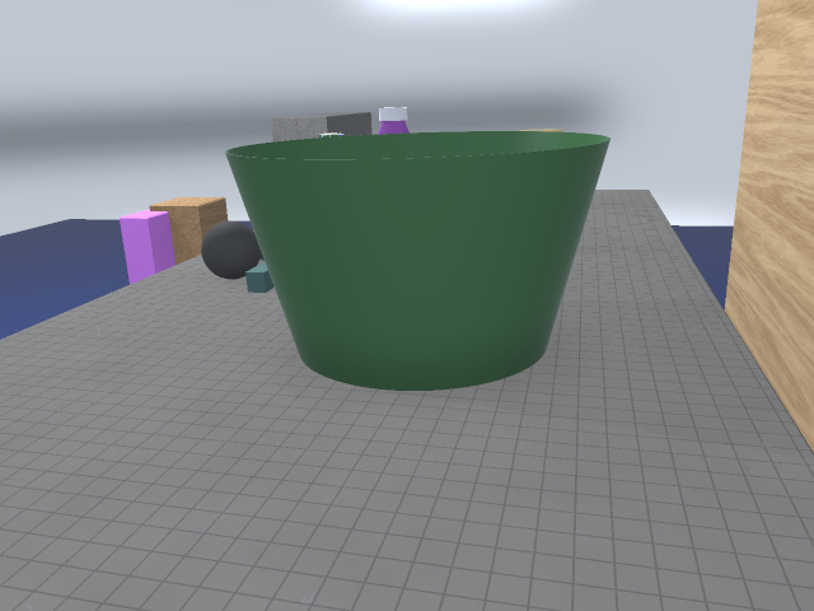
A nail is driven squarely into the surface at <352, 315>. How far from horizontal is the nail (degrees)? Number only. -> 14
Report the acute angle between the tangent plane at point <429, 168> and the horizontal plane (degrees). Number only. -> 76
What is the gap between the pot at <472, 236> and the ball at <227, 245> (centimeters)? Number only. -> 13.9
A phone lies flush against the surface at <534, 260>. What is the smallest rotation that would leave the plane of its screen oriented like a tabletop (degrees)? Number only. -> 76
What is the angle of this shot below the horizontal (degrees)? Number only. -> 17
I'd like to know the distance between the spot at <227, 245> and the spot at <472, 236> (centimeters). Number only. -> 34.9
